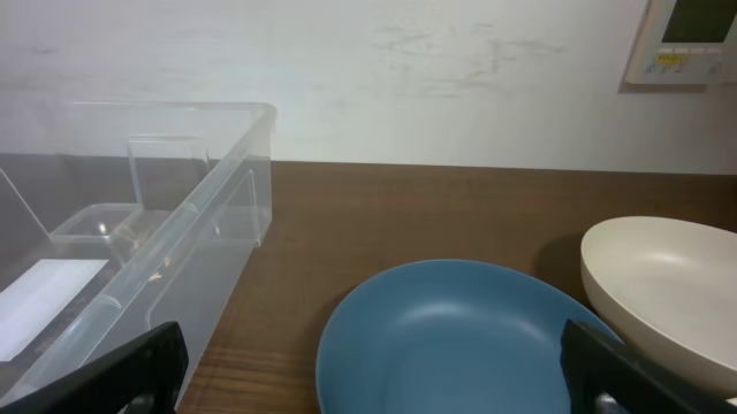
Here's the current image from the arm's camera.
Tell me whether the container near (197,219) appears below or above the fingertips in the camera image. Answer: Above.
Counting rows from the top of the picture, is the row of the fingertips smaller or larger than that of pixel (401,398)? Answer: Smaller.
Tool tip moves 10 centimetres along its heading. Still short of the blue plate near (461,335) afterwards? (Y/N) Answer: Y.
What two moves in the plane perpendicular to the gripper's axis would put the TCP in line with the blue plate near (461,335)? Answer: Right by 7.8 centimetres, then down by 15.4 centimetres.
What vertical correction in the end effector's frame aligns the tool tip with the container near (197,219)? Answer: Down by 3.7 centimetres.
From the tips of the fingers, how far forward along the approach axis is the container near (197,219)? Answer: ~14.5 centimetres.
